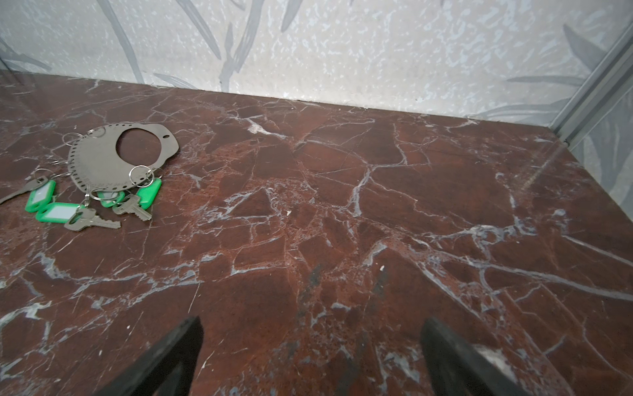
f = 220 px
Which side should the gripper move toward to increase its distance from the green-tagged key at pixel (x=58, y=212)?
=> right
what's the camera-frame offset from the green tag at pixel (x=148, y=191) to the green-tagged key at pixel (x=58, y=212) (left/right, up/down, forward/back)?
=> left: 3.2 inches; down: 0.8 inches; back: 0.7 inches
